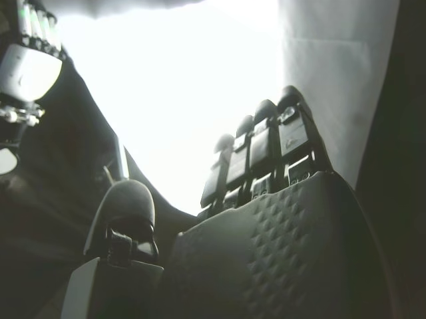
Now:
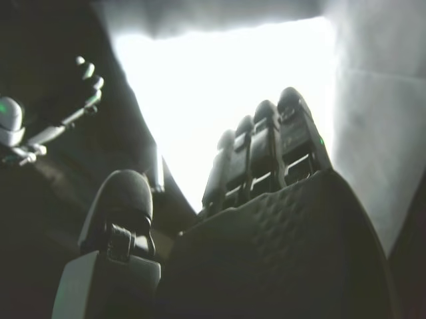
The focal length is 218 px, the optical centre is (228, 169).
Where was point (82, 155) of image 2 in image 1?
[37, 155]
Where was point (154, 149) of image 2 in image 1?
[116, 141]
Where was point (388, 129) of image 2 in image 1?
[334, 96]
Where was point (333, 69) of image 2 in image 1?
[279, 39]
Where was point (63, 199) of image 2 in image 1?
[22, 204]
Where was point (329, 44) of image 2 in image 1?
[272, 13]
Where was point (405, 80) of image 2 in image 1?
[344, 44]
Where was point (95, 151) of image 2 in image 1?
[50, 149]
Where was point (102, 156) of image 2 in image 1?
[59, 154]
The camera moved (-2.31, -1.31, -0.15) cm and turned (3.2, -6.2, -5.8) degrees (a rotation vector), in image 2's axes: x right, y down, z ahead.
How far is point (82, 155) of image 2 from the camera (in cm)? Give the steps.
Match in image 1: (37, 155)
Lens distortion: small
Without the rotation = (37, 155) rotated by (-3.2, 6.2, 5.8) degrees = (77, 151)
Disparity in x = 77 - 82 = -5 px, too small to triangulate
Estimated depth ≈ 74.9 cm
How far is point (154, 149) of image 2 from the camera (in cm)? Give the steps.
Match in image 1: (116, 141)
Lens distortion: small
Without the rotation = (116, 141) rotated by (-3.2, 6.2, 5.8) degrees = (148, 145)
Disparity in x = 148 - 154 = -6 px, too small to triangulate
Estimated depth ≈ 70.9 cm
